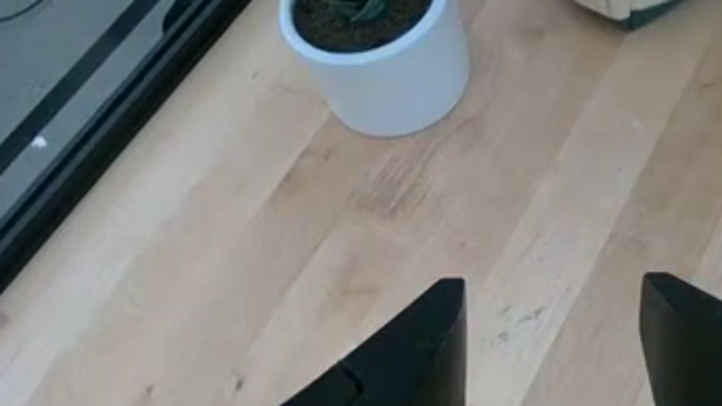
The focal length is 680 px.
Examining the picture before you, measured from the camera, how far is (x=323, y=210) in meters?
0.40

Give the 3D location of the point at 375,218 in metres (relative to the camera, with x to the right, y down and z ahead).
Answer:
(0.010, 0.009, 0.388)

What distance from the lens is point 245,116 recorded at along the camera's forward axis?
449 millimetres

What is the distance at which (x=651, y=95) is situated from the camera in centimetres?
36.5

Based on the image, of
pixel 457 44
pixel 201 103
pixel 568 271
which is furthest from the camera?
pixel 201 103

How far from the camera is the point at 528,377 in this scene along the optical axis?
1.056 feet

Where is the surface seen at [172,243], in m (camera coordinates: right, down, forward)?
(-0.107, 0.023, 0.423)

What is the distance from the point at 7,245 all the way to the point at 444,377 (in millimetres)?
414

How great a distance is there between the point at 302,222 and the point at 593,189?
6.53 inches

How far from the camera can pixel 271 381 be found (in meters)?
0.36

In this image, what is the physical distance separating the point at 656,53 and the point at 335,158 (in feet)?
0.66

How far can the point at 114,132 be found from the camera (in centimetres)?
45.8

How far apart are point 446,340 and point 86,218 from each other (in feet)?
1.34

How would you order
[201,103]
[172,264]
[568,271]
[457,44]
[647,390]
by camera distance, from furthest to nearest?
[201,103]
[172,264]
[457,44]
[568,271]
[647,390]

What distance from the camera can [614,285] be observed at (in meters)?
0.33

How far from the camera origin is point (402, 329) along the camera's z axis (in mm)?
85

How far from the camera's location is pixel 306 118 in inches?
17.09

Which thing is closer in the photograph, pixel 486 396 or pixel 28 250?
pixel 486 396

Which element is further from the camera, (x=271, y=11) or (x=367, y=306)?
(x=271, y=11)

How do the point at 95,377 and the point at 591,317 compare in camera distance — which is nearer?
the point at 591,317

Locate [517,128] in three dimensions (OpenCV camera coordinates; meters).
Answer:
(0.092, -0.043, 0.385)

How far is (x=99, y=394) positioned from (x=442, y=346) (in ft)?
1.17

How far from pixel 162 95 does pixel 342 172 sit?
0.471 feet
